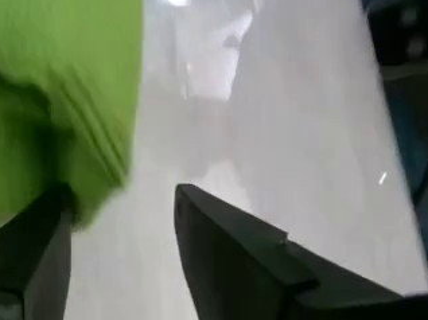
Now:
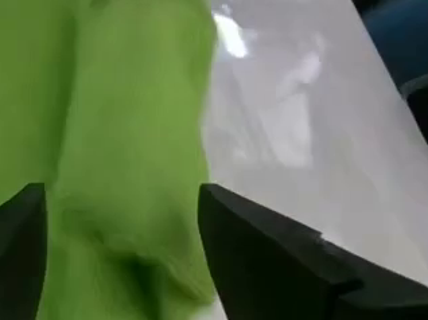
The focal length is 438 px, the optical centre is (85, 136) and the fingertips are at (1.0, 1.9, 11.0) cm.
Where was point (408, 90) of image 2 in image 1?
[372, 9]
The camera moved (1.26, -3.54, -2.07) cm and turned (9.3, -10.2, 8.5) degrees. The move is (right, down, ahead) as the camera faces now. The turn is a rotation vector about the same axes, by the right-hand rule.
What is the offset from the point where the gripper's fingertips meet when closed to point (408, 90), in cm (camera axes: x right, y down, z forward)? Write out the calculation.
Same point in image 1: (372, 9)
Lens distortion: small
With the camera's turn undone = (372, 9) rotated by (-9.3, 10.2, -8.5) degrees = (462, 20)
Disparity in y = 20 - 90 = -70 px
Pixels from centre = 20 - 136 = -116 px
Depth = (focal length * move down - pixels from centre * move ahead) / disparity = (438 * (-3.54) - (-116) * (-2.07)) / (-70) = (-1550.52 - 240.12) / (-70) = -1790.64 / (-70) = 25.6 cm
Right of the camera ≈ 19.2 cm
Down from the camera ≈ -2.7 cm
Offset = (right, down, depth) - fingertips = (19.2, -2.7, 25.6) - (1.0, 1.9, 11.0) = (18.2, -4.6, 14.6) cm
Is that point where the fingertips would close? no
